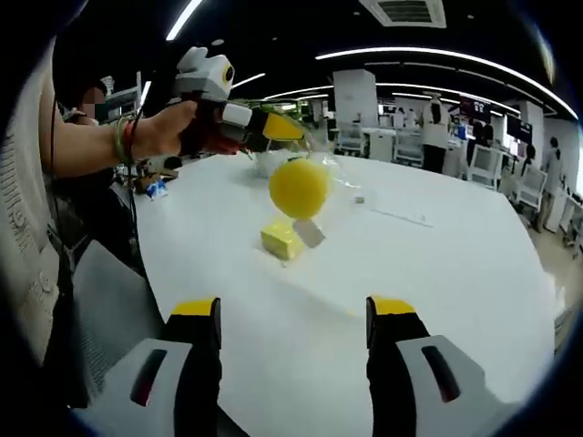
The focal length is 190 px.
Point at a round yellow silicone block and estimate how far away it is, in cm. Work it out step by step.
Location: (298, 184)
Endpoints: (272, 174), (324, 200)
Apparent size = √((324 − 272)² + (200 − 174)²) = 58 px
Real size ≈ 7.3 cm
Distance = focal length × real size ÷ apparent size = 190 × 7.3 ÷ 58 = 23.9 cm
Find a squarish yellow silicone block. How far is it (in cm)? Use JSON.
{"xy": [280, 240], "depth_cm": 38.7}
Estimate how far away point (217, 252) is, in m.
0.427
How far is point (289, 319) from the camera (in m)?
0.266
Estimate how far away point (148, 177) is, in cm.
103.5
